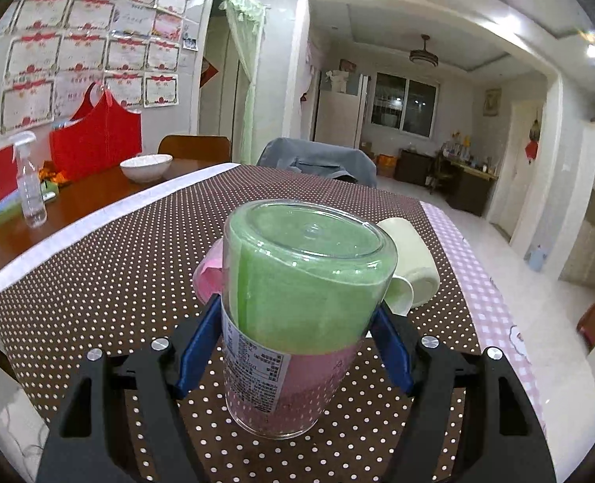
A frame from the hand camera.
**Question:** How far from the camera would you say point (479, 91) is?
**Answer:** 3.06 metres

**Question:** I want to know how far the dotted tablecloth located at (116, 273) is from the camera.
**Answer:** 0.25 metres

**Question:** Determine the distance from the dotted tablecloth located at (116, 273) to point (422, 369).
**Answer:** 0.33 metres

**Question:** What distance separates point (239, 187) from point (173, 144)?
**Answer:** 0.72 metres

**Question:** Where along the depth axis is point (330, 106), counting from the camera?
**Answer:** 3.36 metres

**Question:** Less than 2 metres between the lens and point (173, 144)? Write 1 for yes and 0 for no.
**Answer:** 1

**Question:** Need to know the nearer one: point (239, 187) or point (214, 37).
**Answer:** point (239, 187)

